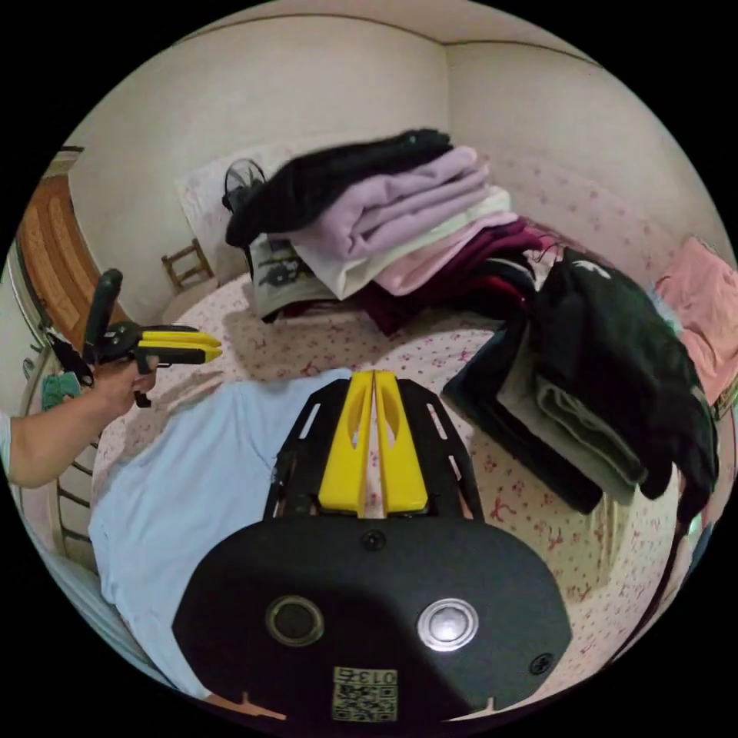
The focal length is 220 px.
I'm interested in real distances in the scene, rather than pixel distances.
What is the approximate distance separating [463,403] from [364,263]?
0.696 feet

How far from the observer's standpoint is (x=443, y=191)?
0.708 feet

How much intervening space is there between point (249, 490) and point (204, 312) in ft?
1.67

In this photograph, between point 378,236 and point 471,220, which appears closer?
point 378,236

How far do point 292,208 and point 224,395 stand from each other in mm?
293

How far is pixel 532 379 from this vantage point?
187 millimetres

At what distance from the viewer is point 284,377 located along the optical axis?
1.056ft

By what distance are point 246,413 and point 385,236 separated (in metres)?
0.30

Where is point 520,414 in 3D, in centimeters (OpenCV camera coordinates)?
(15.5, 4.0, 19.0)

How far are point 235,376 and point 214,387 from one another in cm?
4.7

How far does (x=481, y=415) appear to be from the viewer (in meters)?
0.24

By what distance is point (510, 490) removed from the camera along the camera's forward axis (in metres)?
0.20

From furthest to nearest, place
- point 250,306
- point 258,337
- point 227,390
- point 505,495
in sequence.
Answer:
point 250,306 → point 258,337 → point 227,390 → point 505,495

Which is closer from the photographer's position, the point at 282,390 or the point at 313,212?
the point at 313,212

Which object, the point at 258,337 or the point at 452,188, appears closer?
the point at 452,188

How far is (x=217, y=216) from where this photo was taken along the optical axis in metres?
1.07

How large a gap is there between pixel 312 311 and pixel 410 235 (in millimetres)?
251

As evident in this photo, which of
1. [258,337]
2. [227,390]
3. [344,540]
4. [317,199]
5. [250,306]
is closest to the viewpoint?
[344,540]

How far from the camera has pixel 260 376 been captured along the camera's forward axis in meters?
0.33

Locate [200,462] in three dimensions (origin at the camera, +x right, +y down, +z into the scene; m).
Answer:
(-0.248, 0.125, 0.239)

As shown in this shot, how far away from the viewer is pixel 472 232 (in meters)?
0.27

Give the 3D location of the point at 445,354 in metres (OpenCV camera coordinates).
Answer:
(0.117, -0.034, 0.328)

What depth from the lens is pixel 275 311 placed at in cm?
37.1
